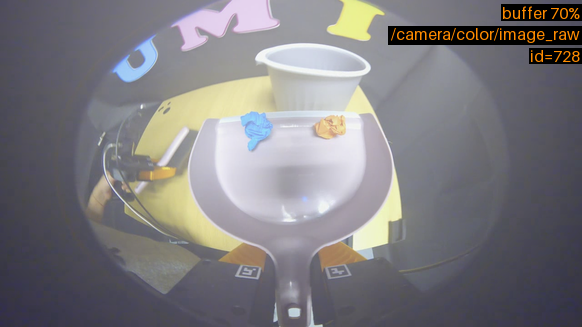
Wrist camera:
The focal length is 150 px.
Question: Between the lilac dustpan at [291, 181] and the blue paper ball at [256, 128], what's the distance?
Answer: 0.080 m

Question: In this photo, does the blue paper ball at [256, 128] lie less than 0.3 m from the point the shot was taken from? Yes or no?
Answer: yes

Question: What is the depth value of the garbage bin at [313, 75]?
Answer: 0.179 m

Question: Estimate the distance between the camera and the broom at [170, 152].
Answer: 0.284 m

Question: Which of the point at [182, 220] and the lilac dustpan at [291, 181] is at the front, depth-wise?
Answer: the lilac dustpan at [291, 181]

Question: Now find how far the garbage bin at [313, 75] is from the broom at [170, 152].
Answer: 0.387 m

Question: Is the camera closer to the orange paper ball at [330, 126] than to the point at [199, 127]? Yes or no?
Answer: yes

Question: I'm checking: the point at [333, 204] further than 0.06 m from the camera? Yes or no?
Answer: yes

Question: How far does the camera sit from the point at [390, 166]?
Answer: 0.122 m

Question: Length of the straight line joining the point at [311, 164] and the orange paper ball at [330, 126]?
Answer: 0.055 m

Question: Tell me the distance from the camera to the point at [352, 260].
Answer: 0.075 m

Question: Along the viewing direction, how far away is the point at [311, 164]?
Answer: 0.161 m

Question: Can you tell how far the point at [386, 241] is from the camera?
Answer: 0.290 m

